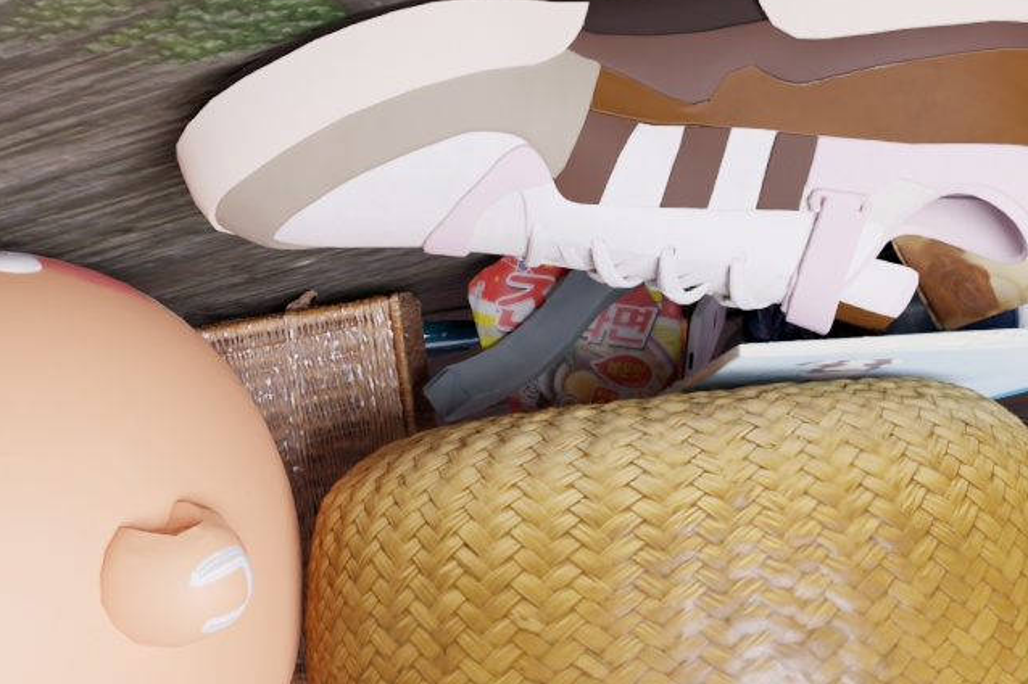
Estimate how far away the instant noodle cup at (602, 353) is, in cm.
78.1
